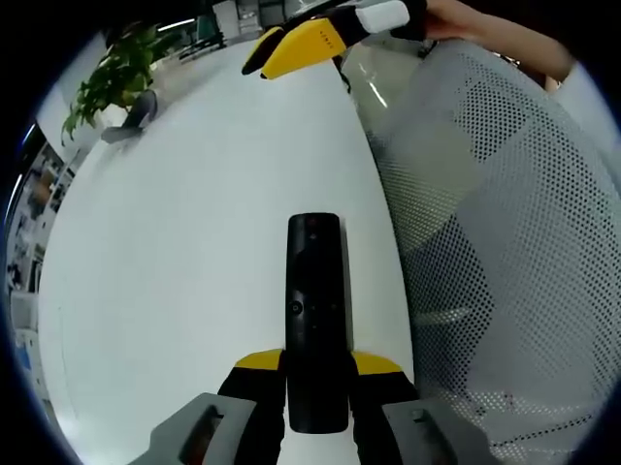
| lens-to-white bench at (175, 262) distance | 152 millimeters |
| the black remote depth estimate | 110 millimeters |
